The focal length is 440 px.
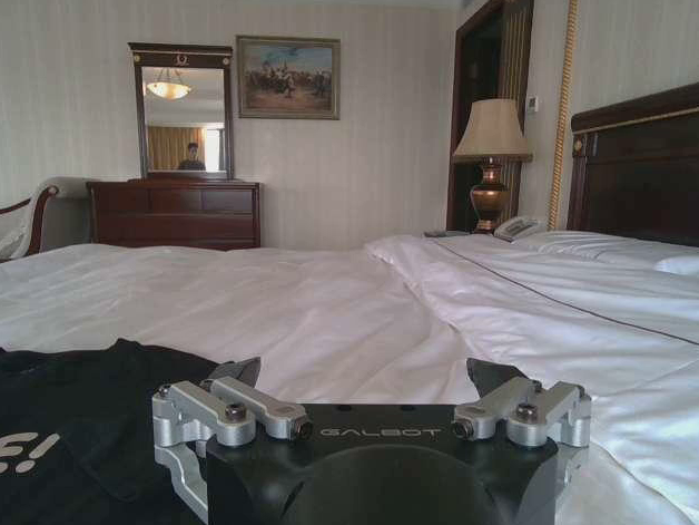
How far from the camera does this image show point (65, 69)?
321.8 cm

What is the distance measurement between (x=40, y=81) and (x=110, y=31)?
0.644 m

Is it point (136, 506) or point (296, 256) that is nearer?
point (136, 506)

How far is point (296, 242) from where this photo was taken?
3670 millimetres

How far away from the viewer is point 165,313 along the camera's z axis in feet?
2.622

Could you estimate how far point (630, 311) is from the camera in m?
0.636

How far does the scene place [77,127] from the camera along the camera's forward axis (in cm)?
329.6

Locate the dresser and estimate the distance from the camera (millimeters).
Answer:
(174, 213), 3047 millimeters

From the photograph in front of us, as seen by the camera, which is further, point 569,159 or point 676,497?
point 569,159

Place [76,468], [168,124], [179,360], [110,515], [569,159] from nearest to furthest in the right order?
[110,515], [76,468], [179,360], [569,159], [168,124]

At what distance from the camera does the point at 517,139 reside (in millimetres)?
2303

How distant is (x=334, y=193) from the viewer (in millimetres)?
3646

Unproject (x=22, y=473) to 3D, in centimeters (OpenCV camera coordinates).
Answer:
(-28.4, 18.3, 37.1)

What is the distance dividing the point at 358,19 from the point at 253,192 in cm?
164.7

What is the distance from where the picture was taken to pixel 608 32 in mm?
1852

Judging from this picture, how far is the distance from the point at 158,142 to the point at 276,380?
10.848 feet

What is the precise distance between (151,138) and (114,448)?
11.223ft

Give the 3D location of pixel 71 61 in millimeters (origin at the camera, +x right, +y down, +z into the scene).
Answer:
(-2075, -1499, 3216)

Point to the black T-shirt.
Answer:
(60, 424)
